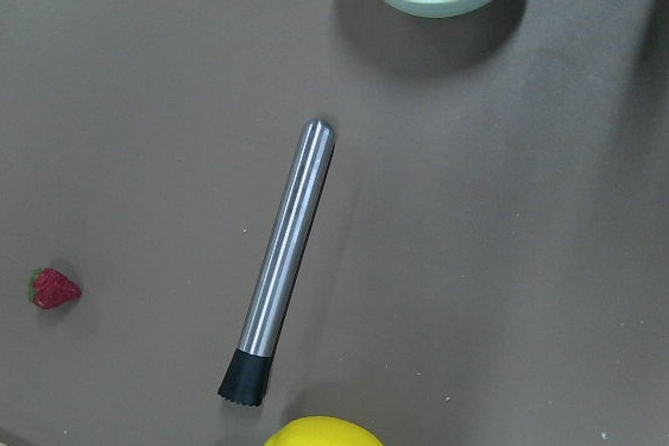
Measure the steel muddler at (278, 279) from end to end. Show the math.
Physical span ≈ 20.5 cm
Endpoints: (238, 404), (329, 124)
Span in the image = √((329 - 238)² + (404 - 124)²) = 294 px
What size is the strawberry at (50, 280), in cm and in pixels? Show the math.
Physical span ≈ 3.2 cm
Endpoints: (45, 267), (60, 306)
Span in the image = √((60 - 45)² + (306 - 267)²) = 42 px
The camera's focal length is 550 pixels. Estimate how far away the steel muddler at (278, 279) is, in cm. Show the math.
Distance from the camera = focal length × physical span / span in the image = 550 × 20.5 / 294 = 38.4 cm
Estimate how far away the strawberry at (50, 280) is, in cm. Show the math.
Distance from the camera = focal length × physical span / span in the image = 550 × 3.2 / 42 = 41.9 cm
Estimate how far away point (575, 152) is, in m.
0.362
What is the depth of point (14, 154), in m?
0.472
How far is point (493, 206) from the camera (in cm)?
37.2
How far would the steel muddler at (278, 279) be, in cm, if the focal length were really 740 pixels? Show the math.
Distance from the camera = focal length × physical span / span in the image = 740 × 20.5 / 294 = 51.6 cm
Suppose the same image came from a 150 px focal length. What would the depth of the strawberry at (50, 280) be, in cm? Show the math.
Distance from the camera = focal length × physical span / span in the image = 150 × 3.2 / 42 = 11.4 cm
